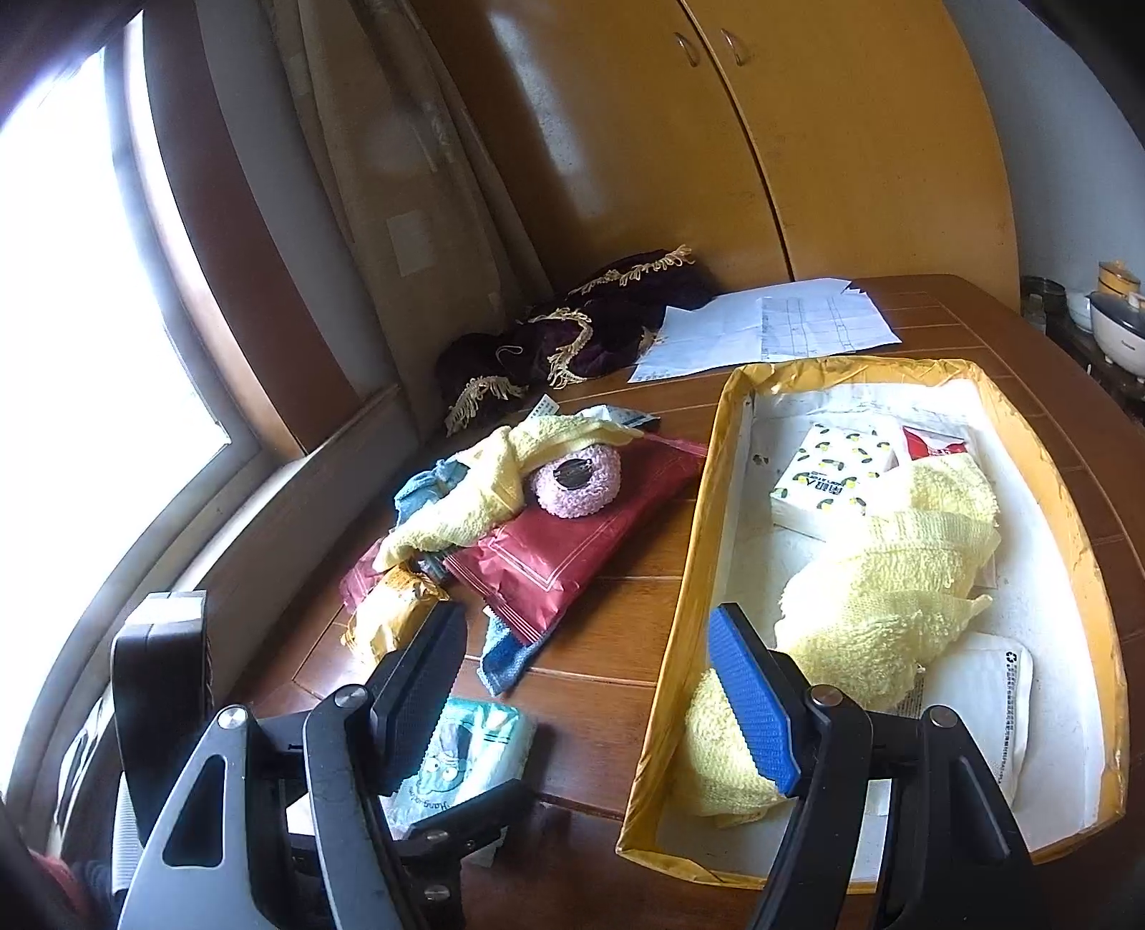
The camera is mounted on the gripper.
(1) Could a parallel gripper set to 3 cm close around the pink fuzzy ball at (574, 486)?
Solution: Nope.
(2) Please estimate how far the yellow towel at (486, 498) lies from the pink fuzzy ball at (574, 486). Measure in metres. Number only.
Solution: 0.060
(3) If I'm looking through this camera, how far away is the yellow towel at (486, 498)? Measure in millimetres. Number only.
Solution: 276
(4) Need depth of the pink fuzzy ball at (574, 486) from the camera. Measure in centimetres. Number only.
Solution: 25.5
